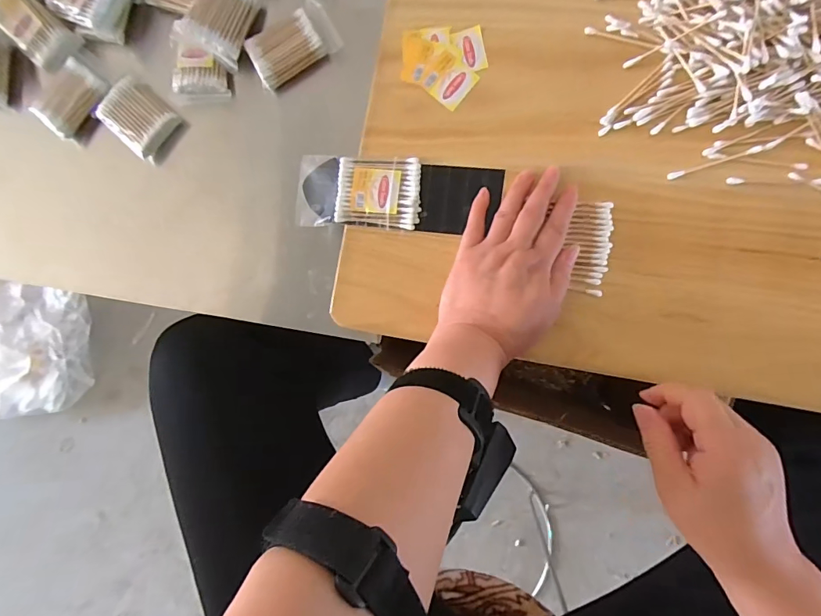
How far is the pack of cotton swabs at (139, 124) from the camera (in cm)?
47.8
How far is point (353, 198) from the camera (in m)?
0.395
